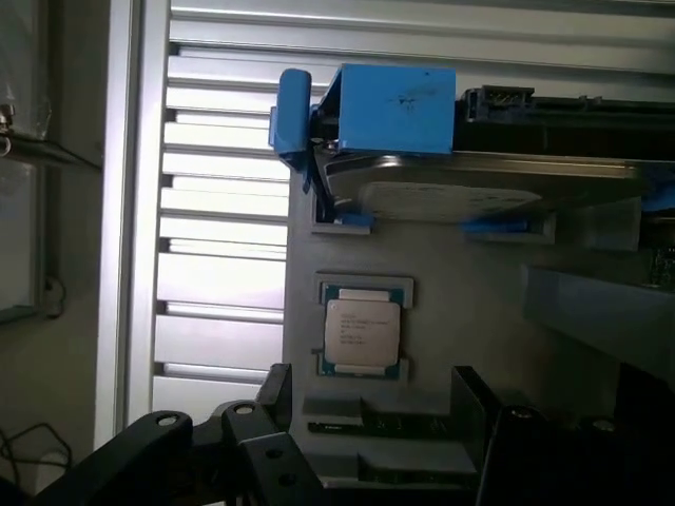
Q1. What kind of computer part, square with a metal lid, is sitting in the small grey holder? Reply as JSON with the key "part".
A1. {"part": "cpu"}

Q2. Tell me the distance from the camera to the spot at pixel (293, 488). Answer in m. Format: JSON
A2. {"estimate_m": 0.069}

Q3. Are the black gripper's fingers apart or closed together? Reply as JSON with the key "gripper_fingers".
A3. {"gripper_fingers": "apart"}

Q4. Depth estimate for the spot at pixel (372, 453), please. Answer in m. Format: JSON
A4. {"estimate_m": 0.253}

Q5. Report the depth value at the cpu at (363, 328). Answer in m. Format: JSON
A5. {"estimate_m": 0.236}

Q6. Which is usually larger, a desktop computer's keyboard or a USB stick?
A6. A desktop computer's keyboard

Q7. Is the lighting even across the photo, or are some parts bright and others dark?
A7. Uneven, with bright and dark parts

